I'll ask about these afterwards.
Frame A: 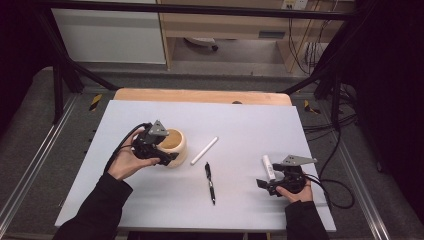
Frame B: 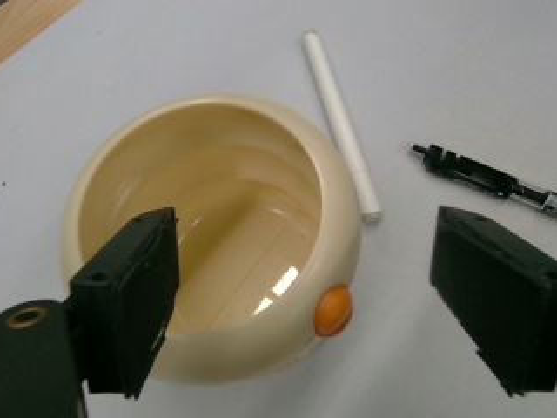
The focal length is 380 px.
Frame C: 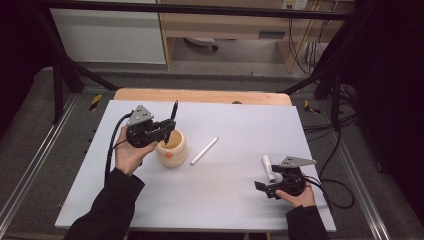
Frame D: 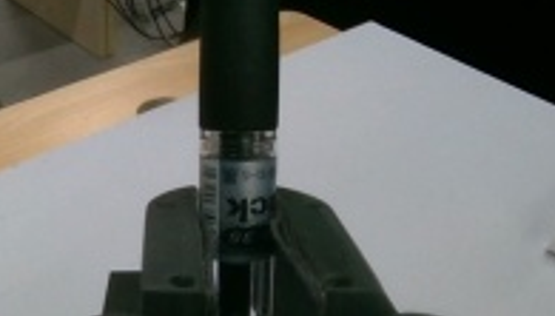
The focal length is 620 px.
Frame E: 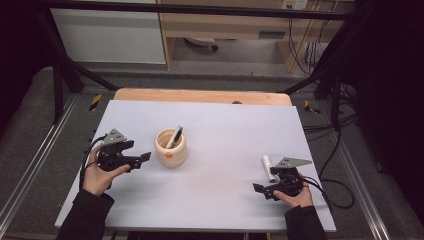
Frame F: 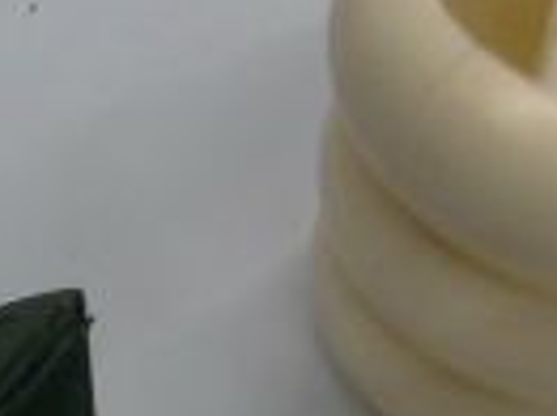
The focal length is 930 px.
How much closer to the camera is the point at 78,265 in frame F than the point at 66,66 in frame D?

143 centimeters

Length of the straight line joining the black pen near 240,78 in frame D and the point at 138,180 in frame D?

about 32 centimeters

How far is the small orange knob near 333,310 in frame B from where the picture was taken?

about 11 centimeters

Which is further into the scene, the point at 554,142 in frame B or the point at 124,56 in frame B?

the point at 124,56 in frame B

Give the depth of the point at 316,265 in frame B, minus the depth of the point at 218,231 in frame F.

-13 centimeters

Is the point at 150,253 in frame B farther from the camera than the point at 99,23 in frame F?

no

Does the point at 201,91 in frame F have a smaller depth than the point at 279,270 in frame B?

no

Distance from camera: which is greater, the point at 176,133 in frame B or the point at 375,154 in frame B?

the point at 375,154 in frame B

